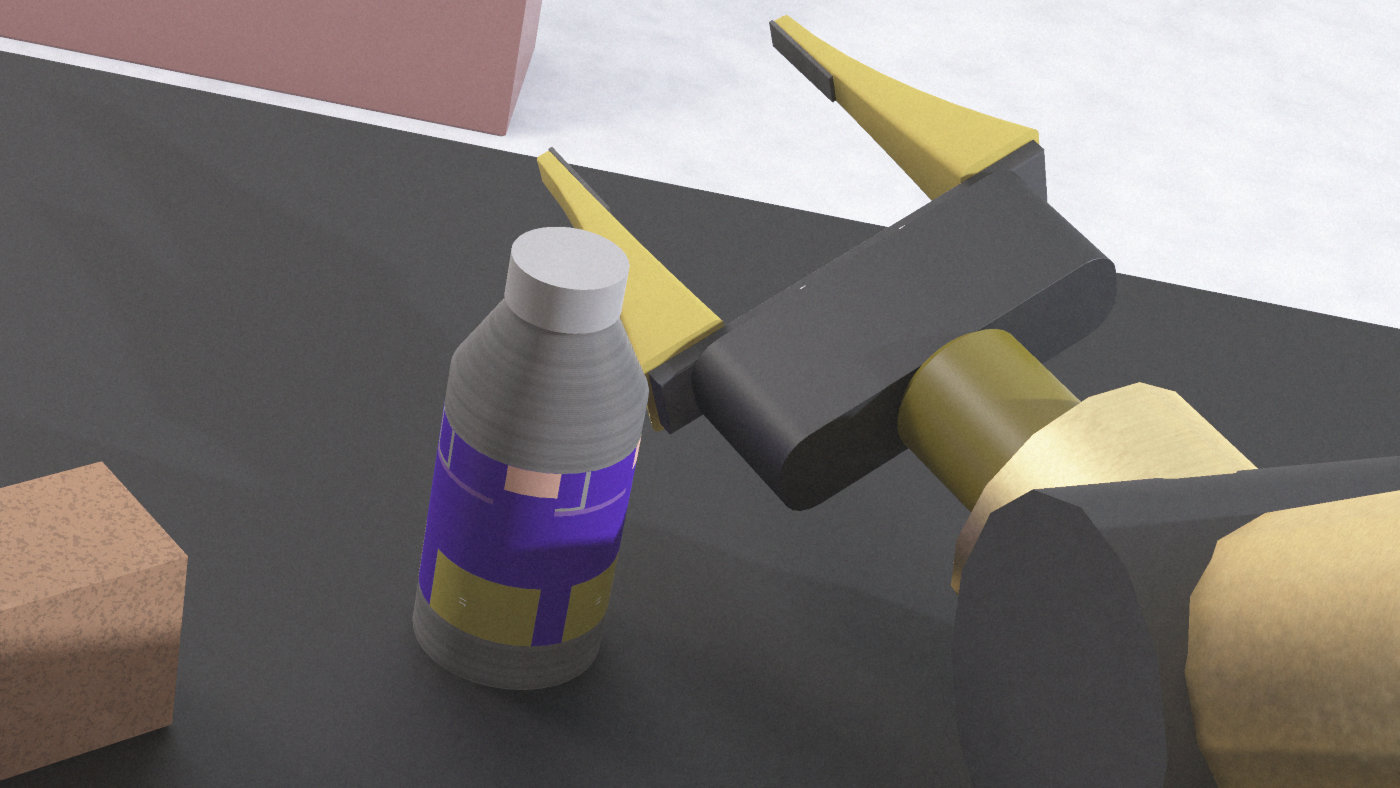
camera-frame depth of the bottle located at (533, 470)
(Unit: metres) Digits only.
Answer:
0.744
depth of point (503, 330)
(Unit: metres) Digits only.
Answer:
0.742
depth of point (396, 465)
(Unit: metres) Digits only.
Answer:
0.859
